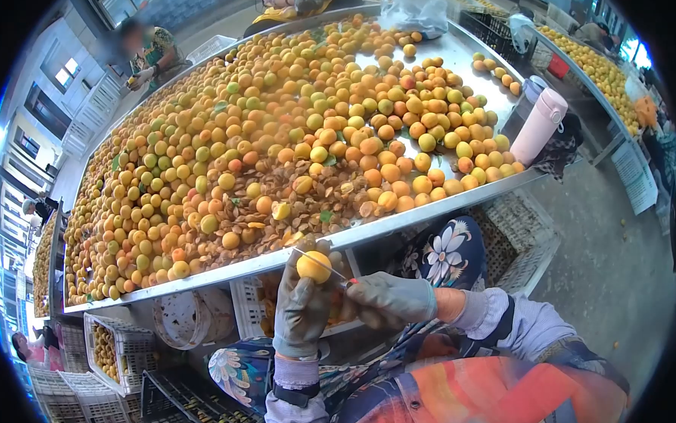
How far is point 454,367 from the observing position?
0.231m

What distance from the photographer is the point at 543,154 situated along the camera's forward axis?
1.267ft

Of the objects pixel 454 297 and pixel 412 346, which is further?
pixel 412 346

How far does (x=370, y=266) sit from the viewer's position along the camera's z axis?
2.596ft

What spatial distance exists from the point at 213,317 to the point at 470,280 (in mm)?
856

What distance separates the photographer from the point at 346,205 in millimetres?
445

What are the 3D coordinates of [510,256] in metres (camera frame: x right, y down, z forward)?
(0.692, 0.173, 0.730)

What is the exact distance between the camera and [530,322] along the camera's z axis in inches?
8.26

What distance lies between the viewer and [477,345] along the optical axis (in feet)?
0.819

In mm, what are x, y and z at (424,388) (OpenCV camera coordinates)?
(113, 227, 221)

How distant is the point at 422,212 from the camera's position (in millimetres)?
377

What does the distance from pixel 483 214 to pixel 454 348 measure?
2.093ft

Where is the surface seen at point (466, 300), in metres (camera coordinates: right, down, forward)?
(0.171, 0.116, 0.257)

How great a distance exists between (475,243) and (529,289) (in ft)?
1.145

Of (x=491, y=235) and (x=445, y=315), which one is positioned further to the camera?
(x=491, y=235)

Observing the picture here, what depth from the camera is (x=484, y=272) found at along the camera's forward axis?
35.1 centimetres

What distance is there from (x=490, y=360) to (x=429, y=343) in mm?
132

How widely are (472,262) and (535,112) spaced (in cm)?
32.3

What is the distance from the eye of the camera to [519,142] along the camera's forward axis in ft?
1.245

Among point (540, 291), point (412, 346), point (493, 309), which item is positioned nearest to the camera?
point (493, 309)

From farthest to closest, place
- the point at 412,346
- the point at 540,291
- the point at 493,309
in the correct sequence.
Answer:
1. the point at 540,291
2. the point at 412,346
3. the point at 493,309

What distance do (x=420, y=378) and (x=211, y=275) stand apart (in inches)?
15.97

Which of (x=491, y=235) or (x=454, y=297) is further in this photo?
(x=491, y=235)
